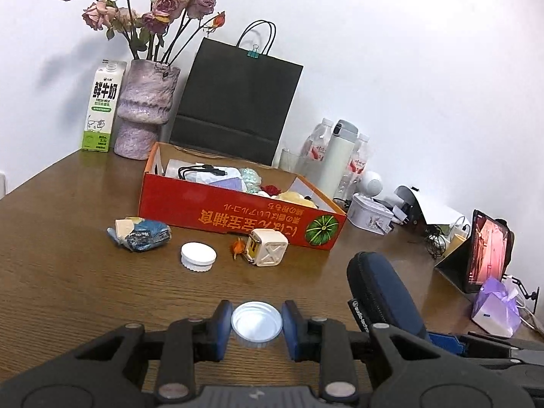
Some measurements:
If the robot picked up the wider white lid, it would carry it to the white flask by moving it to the right in the frame.
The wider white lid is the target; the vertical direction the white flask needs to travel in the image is down.
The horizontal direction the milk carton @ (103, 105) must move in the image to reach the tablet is right.
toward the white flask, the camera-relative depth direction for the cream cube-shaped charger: farther
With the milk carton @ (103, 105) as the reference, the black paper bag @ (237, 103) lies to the right in the picture.
